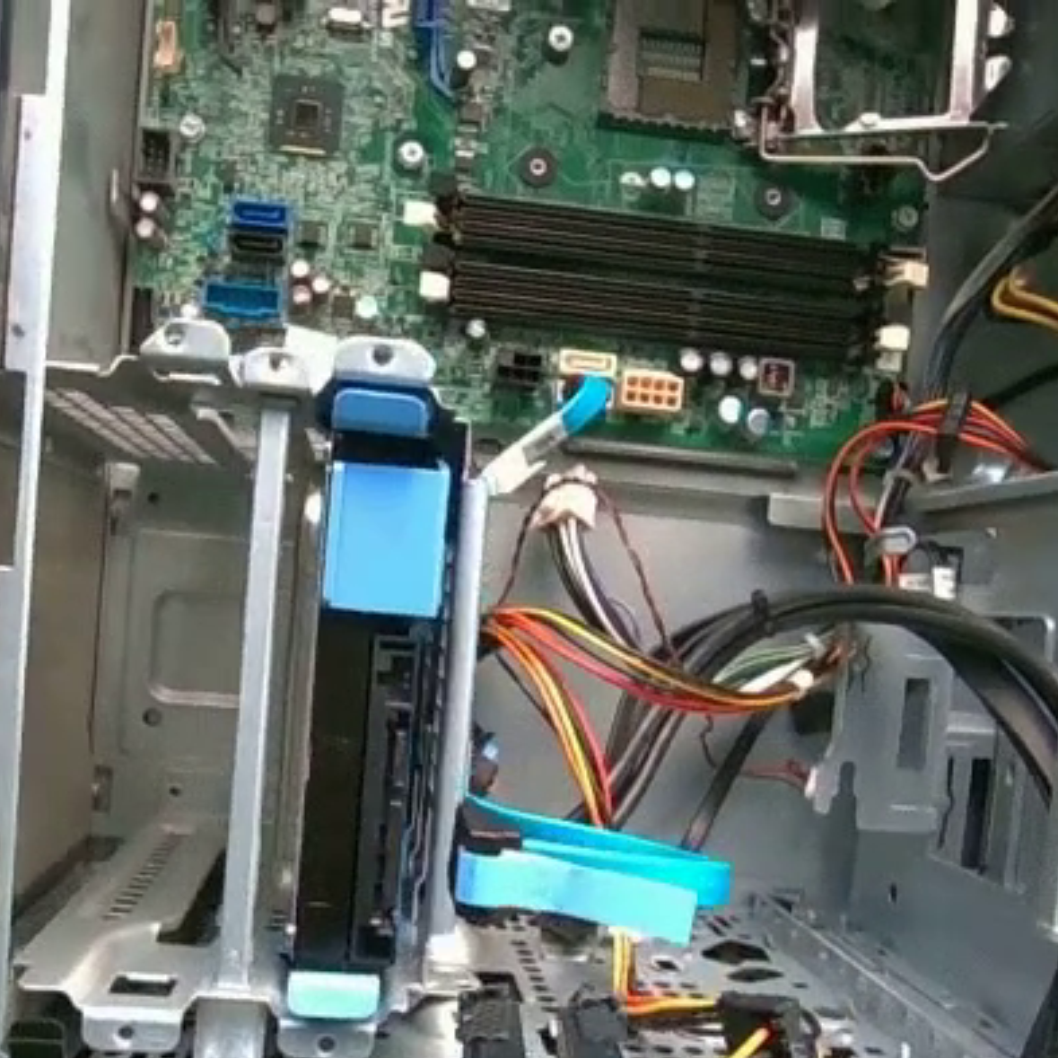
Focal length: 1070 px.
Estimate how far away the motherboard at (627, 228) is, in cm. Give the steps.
Real span: about 24.3 cm
Edge pixels: (132, 216), (915, 235)
Apparent span = sqrt((915 - 132)^2 + (235 - 216)^2) = 783 px
Distance = focal length * real span / apparent span = 1070 * 24.3 / 783 = 33.2 cm
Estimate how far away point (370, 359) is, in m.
0.185
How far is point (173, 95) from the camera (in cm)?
31.5
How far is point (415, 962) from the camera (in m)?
0.197
